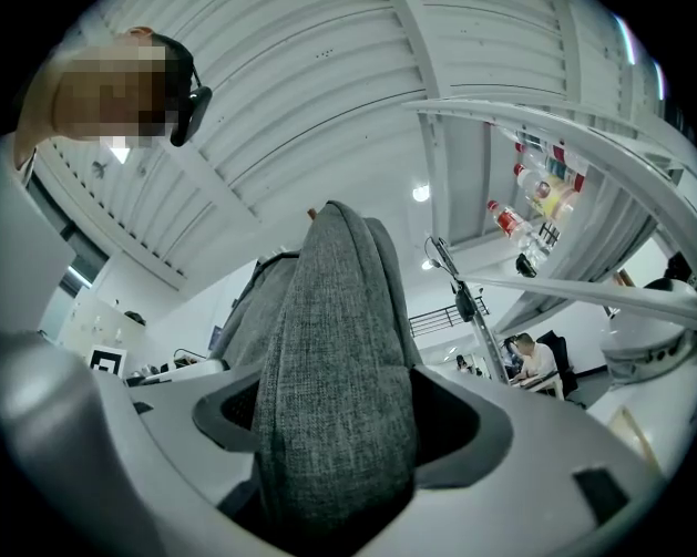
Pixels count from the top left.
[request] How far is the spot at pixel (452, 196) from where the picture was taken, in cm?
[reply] I'd estimate 50.9 cm.
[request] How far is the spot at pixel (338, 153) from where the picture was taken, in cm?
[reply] I'd estimate 116.8 cm.
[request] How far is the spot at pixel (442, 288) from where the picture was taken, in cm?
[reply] I'd estimate 549.9 cm.
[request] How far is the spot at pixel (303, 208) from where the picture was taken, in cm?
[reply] I'd estimate 149.7 cm.
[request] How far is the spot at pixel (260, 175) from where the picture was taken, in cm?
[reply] I'd estimate 121.0 cm.
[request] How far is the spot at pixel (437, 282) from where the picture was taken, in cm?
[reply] I'd estimate 527.1 cm.
